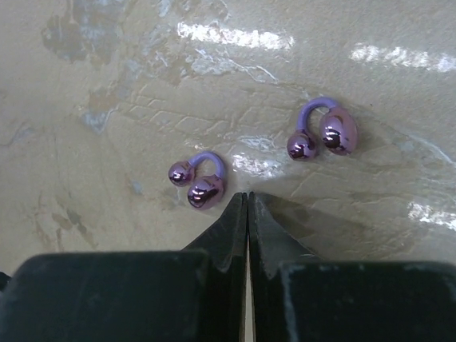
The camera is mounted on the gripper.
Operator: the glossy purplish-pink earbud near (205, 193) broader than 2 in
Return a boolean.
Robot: False
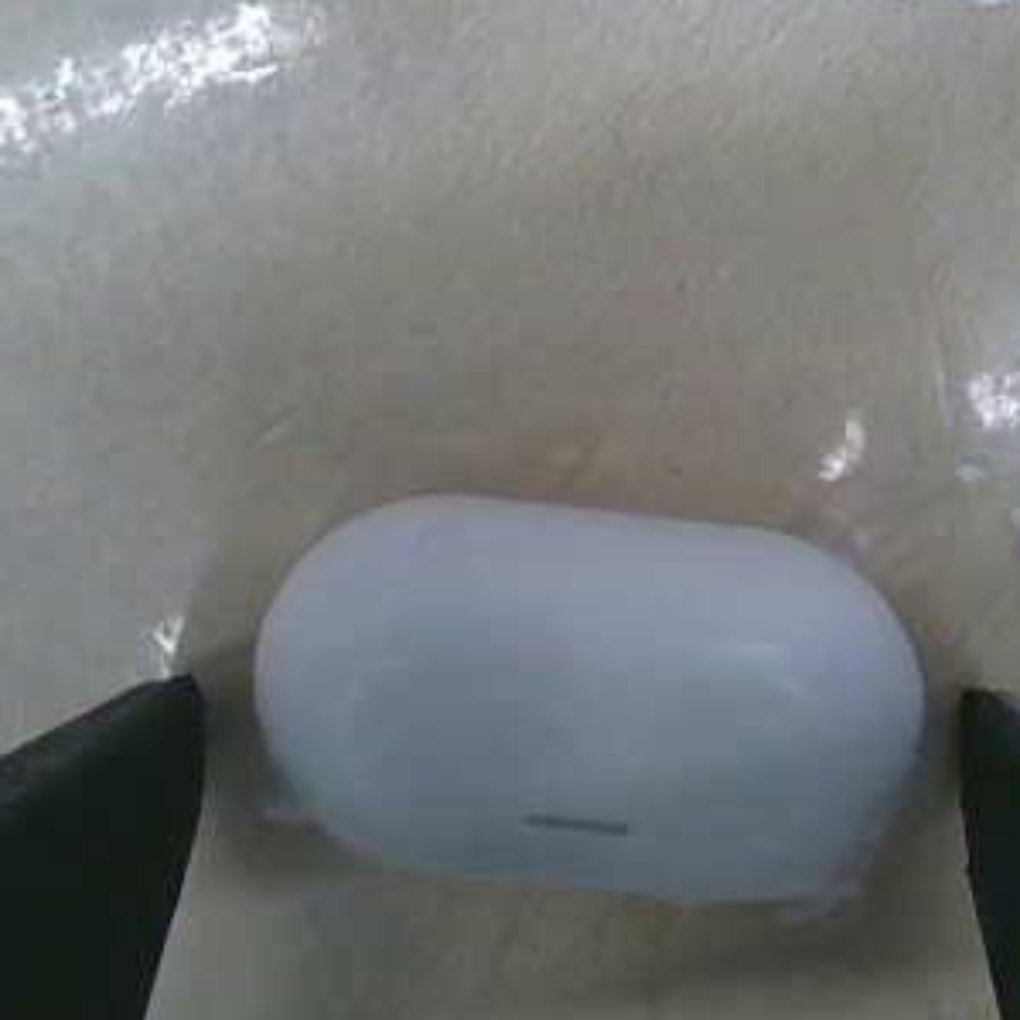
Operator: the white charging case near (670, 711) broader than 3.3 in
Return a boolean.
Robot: False
